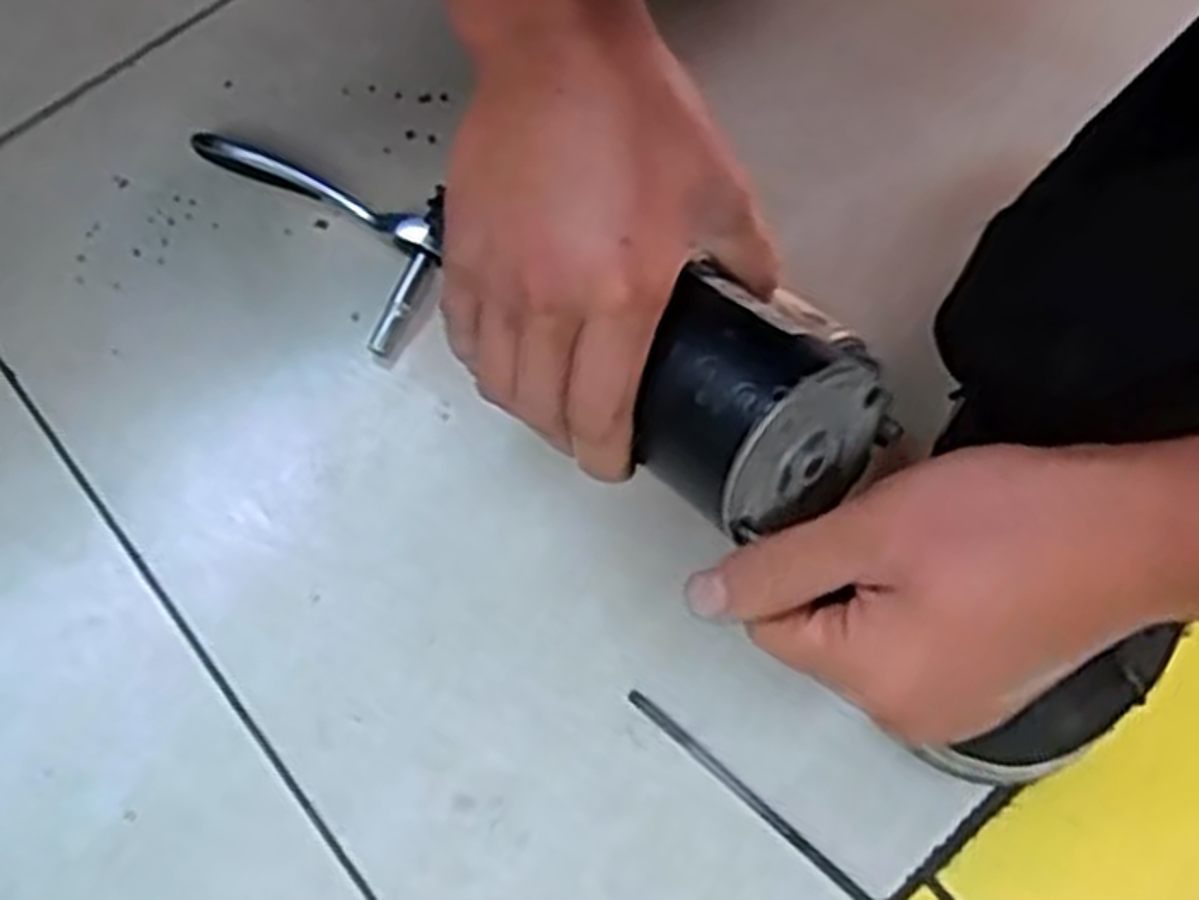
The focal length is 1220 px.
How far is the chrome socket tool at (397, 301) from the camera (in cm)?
55.4
